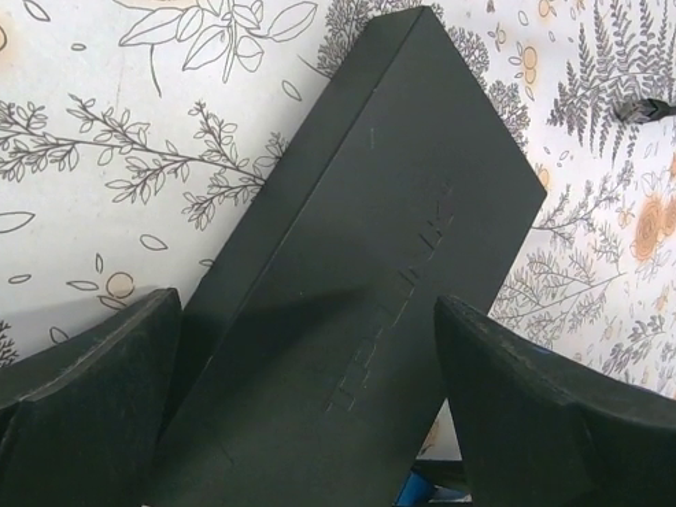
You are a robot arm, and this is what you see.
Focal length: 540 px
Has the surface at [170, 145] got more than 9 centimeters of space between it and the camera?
Yes.

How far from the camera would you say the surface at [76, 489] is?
About 8.4 centimeters.

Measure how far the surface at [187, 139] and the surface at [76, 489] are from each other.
About 9.2 centimeters.

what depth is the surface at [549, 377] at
About 9.0 centimeters.

